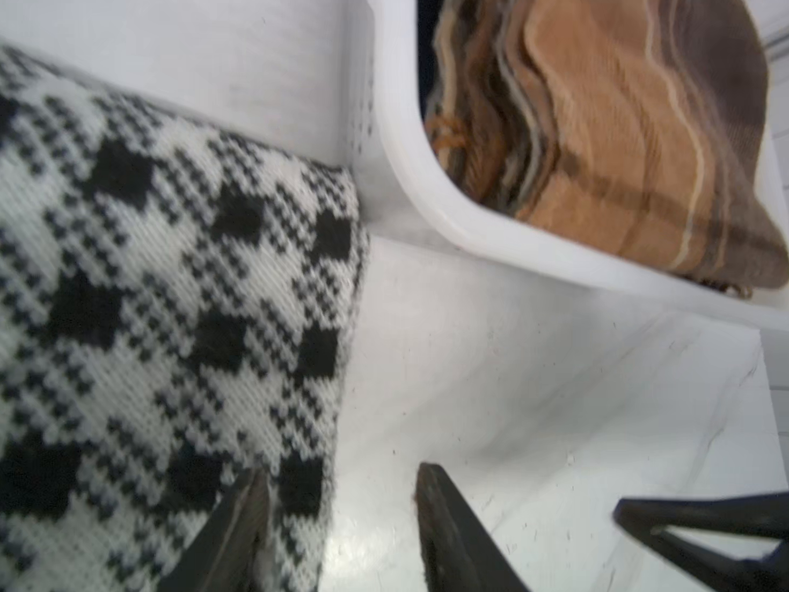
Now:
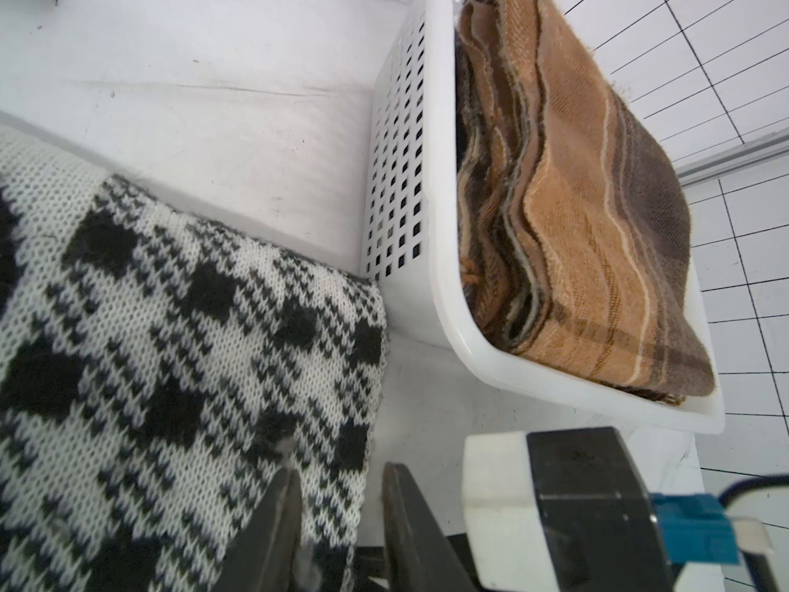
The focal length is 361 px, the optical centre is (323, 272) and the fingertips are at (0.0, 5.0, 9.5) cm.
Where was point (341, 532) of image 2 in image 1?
[312, 443]
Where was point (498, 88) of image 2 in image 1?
out of view
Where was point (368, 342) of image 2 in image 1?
[333, 235]
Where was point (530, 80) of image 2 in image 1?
out of view
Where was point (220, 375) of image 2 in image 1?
[143, 270]
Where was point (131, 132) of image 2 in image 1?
[40, 11]
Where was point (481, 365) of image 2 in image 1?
[459, 230]
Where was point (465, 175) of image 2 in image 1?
[450, 15]
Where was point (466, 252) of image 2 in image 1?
[449, 108]
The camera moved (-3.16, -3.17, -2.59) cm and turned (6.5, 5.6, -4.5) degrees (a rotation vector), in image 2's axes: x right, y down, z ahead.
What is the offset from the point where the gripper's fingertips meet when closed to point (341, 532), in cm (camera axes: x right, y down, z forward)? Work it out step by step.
In image 1: (312, 443)
Lens distortion: small
With the camera's turn undone = (312, 443) rotated by (-6.5, -5.6, 4.5) degrees = (258, 495)
Disparity in x = 258 - 341 = -83 px
Pixels from centre = 258 - 323 = -65 px
Depth = (focal length * move right - pixels from centre * move ahead) / disparity = (361 * (-3.16) - (-65) * (-2.59)) / (-83) = (-1140.76 - 168.35) / (-83) = -1309.11 / (-83) = 15.8 cm
Right of the camera: about 0.8 cm
Down from the camera: about 10.7 cm
Offset = (right, down, depth) - fingertips = (0.8, 10.7, 15.8) - (0.0, 5.0, 9.5) = (0.8, 5.7, 6.3) cm
Between the fingers? no
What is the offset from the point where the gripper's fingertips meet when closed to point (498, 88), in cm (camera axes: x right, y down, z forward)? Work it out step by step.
In image 1: out of view, so can't triangulate
Depth: about 20.4 cm
Right of the camera: about 9.9 cm
Down from the camera: about -9.7 cm
Offset = (right, down, depth) - fingertips = (9.9, -9.7, 20.4) - (0.0, 5.0, 9.5) = (9.9, -14.7, 10.9) cm
Between the fingers? no
